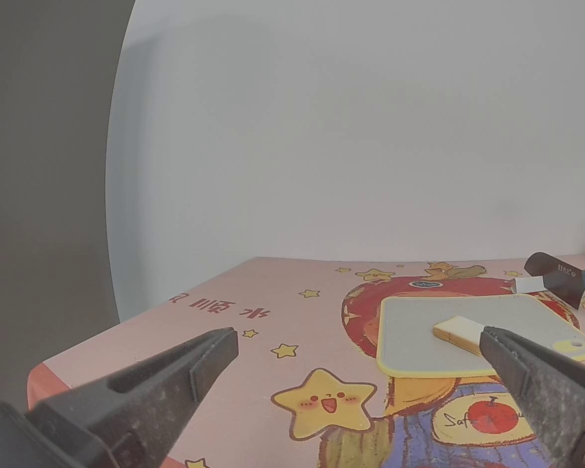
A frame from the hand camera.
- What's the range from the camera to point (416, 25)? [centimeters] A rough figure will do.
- 54 centimeters
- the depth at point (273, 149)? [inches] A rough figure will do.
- 28 inches
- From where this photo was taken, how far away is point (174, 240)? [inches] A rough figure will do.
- 33 inches
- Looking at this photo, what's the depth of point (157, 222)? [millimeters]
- 861 millimeters
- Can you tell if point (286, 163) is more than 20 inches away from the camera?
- yes
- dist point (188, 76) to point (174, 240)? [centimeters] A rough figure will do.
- 53 centimeters
